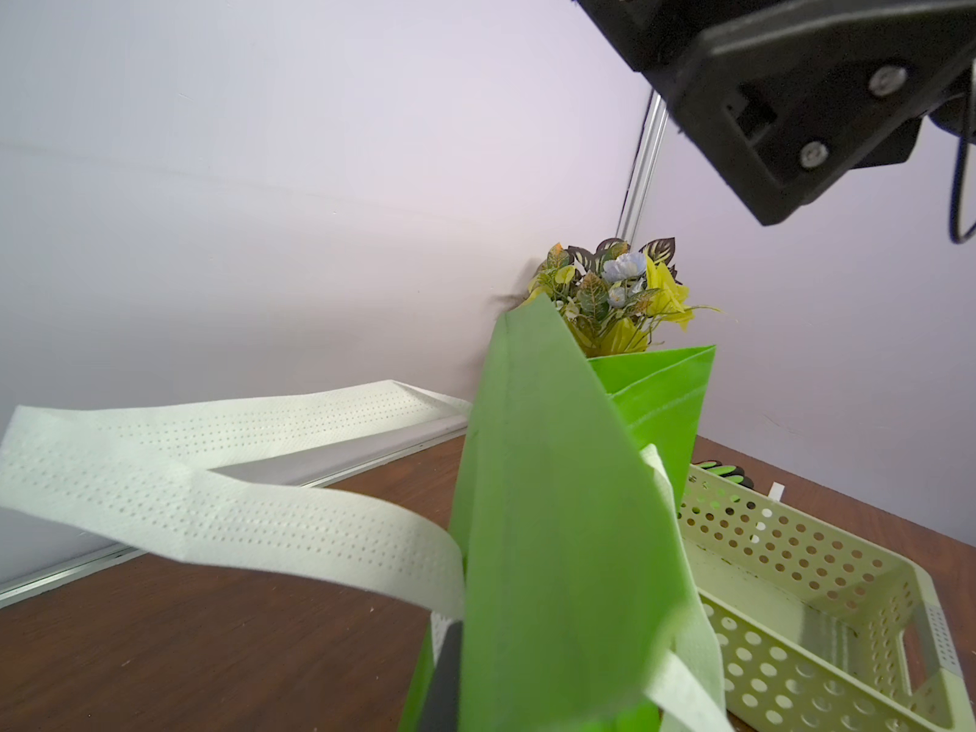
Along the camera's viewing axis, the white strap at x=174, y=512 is 10.0 cm out.
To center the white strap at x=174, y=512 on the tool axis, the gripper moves 7.0 cm left and 1.9 cm up.
